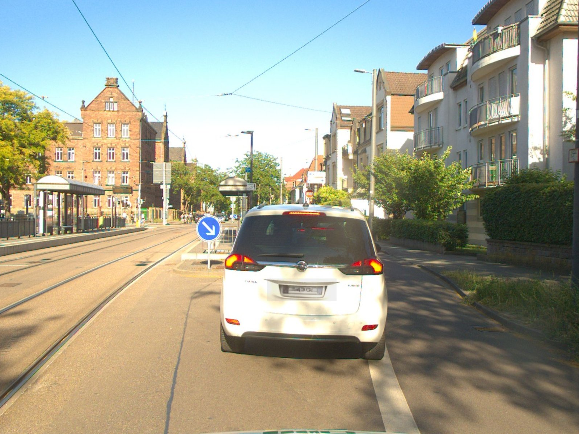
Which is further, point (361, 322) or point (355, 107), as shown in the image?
point (355, 107)

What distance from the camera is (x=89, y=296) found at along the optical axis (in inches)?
429

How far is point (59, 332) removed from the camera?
7589 mm

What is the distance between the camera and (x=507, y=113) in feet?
86.7

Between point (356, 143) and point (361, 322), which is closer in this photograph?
point (361, 322)

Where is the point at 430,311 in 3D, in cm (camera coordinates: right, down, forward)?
(237, 153, 993)

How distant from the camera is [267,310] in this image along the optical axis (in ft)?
19.2

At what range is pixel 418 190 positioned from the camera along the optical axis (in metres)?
29.7

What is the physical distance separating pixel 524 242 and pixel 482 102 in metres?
12.6

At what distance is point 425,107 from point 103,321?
33.1m

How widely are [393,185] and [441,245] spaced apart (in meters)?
10.5

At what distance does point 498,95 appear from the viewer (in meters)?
28.1

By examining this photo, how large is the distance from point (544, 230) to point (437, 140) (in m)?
21.4

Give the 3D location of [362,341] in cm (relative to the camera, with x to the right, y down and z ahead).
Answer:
(80, 131, 646)

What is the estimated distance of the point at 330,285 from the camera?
19.3ft

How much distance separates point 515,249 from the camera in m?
17.7

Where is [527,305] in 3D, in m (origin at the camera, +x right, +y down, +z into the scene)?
(3.76, 1.33, 9.34)

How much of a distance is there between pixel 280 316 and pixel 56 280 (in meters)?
9.22

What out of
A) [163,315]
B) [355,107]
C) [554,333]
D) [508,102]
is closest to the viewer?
[554,333]

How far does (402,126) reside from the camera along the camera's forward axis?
50061 millimetres

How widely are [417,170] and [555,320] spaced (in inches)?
867

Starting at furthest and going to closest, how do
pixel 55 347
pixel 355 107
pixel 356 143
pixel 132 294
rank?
pixel 355 107 → pixel 356 143 → pixel 132 294 → pixel 55 347

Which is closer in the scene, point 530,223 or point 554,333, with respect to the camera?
point 554,333
